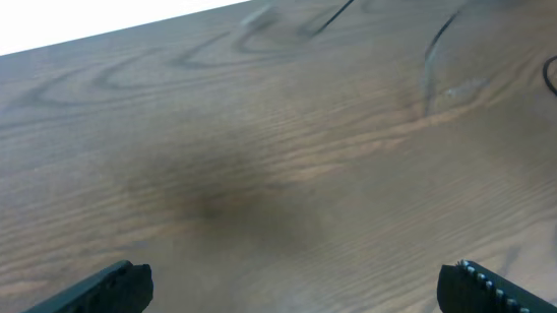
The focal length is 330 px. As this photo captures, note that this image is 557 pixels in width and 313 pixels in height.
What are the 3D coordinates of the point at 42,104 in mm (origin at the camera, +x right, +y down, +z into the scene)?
(-308, -68, 448)

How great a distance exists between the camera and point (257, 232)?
36.9 cm

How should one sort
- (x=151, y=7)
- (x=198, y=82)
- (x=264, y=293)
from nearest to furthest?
(x=264, y=293)
(x=198, y=82)
(x=151, y=7)

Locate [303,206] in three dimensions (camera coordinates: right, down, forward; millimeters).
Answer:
(30, 59, 386)

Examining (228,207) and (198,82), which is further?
(198,82)

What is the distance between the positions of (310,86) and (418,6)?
0.294 metres

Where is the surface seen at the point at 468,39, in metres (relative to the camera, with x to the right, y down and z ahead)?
(0.330, -0.204, 0.556)

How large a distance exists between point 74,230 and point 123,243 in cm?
5.6

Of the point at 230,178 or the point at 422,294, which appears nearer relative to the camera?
the point at 422,294

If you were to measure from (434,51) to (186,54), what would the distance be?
1.306 ft

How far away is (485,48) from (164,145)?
54.0 cm

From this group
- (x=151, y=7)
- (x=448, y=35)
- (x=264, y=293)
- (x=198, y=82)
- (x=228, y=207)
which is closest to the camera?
(x=264, y=293)

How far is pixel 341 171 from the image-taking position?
0.413m

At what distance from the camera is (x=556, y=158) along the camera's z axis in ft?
1.428

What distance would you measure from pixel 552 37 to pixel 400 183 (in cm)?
45.4

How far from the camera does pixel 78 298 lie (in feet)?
0.231

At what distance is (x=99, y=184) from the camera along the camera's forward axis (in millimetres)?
392

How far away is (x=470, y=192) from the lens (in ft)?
1.324

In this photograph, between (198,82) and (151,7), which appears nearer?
(198,82)

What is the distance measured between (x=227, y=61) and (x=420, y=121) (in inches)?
11.65

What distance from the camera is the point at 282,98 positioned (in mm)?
471

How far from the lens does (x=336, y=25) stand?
55.6cm

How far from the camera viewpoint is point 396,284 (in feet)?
1.128
